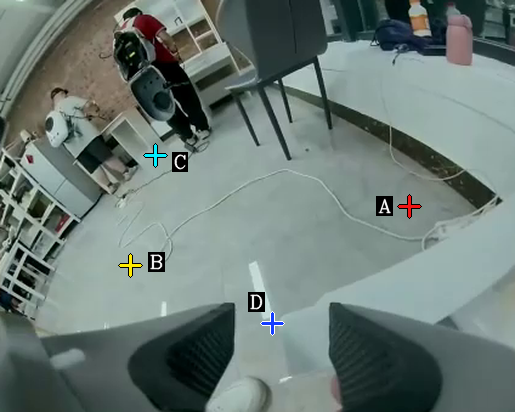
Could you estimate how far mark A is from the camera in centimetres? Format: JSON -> {"answer_cm": 47.7}
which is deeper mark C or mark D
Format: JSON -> {"answer": "mark C"}
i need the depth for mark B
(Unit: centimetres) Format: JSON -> {"answer_cm": 95.0}
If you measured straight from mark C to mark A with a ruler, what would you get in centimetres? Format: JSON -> {"answer_cm": 274.5}
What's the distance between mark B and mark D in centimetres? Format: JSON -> {"answer_cm": 93.4}
